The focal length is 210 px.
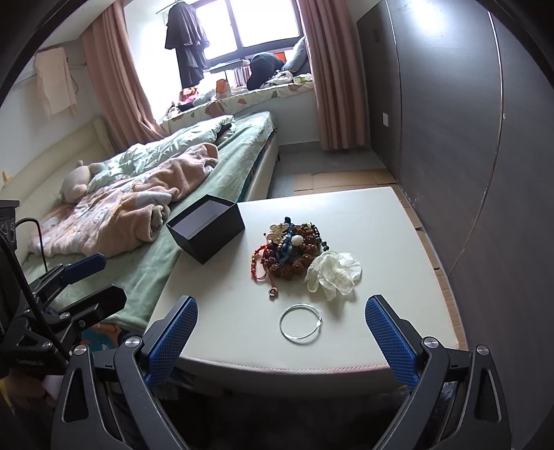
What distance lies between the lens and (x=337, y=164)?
1.507 metres

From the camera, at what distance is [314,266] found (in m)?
0.282

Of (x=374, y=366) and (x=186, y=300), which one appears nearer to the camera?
(x=186, y=300)

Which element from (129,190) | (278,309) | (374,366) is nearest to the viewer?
(374,366)

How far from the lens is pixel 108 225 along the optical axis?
408 mm

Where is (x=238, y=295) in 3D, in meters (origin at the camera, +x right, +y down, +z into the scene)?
(-0.061, 0.082, 0.298)

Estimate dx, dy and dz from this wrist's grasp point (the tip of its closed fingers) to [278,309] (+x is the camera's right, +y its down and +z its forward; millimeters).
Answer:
(-3, 56, 137)

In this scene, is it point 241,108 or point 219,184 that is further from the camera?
point 241,108

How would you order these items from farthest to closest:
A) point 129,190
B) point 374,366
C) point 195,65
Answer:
point 195,65, point 129,190, point 374,366

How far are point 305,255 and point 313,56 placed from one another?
5.137 feet

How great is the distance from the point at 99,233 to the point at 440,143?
1164 millimetres

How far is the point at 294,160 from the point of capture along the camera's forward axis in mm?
1687

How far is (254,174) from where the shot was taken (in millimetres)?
1012

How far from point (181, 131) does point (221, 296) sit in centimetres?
112.6

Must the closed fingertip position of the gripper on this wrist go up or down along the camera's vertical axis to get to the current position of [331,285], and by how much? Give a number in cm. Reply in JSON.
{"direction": "down", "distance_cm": 2.3}

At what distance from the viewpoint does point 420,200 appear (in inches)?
34.35

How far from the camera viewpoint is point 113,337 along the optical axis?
0.282 meters

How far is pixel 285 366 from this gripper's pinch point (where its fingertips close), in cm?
12.9

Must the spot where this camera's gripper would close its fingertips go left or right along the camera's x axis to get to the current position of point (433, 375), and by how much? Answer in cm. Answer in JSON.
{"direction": "right", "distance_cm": 4.8}

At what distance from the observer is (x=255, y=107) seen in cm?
155.1

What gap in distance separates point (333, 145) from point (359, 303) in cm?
162.1

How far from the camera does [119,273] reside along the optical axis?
0.386m

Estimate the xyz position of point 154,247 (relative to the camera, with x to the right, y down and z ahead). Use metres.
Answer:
(-0.288, 0.021, 0.428)

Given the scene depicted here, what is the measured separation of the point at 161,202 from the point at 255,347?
46.3cm

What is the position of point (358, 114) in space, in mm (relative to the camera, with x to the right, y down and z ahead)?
(616, -979, 1403)

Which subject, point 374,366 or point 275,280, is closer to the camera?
point 374,366

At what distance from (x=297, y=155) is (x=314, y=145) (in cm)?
18.1
